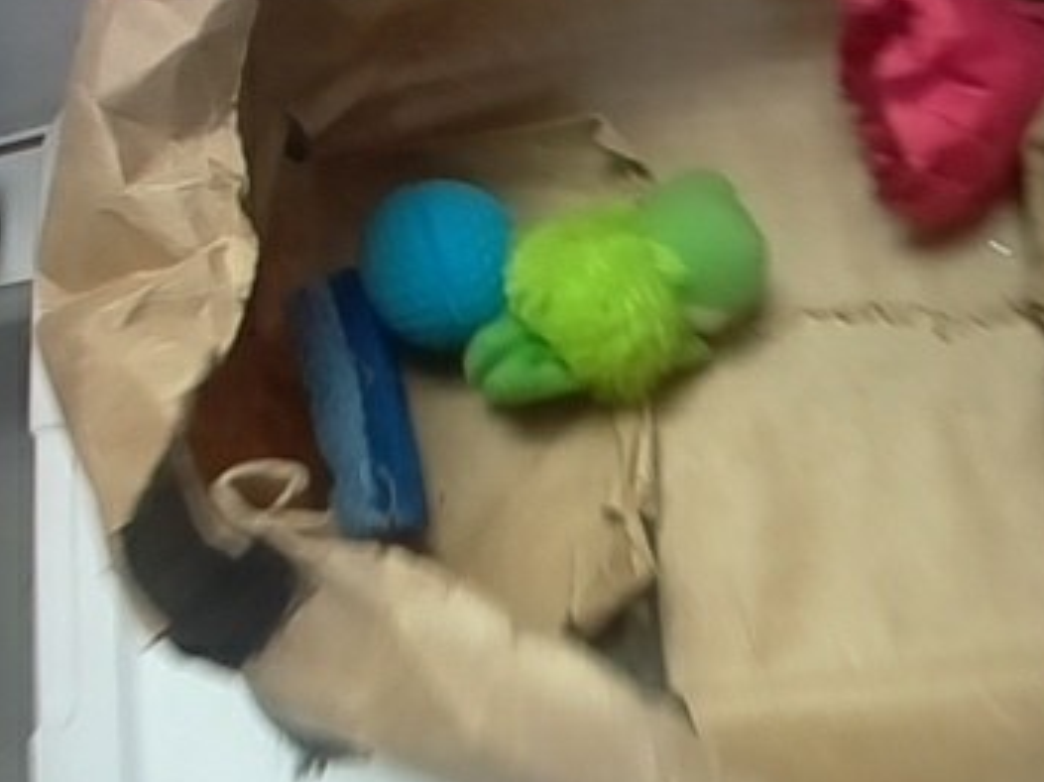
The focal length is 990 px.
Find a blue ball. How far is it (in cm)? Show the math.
Position in the image: (435, 260)
Edges: (437, 179), (437, 349)
Apparent size = 349 − 179 = 170 px
Actual size ≈ 4.0 cm
Distance from the camera = focal length × actual size ÷ apparent size = 990 × 4.0 ÷ 170 = 23.3 cm
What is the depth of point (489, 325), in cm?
23.3
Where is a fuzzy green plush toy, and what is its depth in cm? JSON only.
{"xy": [623, 292], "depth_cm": 22.2}
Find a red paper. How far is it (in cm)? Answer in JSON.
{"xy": [947, 87], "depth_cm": 21.6}
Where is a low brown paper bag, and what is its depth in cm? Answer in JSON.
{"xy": [533, 709], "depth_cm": 12.1}
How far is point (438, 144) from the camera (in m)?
0.26
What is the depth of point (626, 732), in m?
0.12
